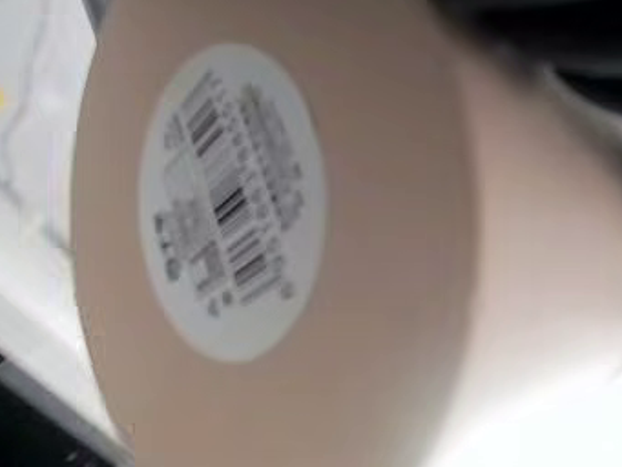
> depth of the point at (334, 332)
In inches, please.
2.5 in from the camera.
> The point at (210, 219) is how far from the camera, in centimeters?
It's roughly 7.7 cm from the lens.
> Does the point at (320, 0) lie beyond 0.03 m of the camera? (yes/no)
yes
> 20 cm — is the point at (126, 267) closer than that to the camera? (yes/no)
yes
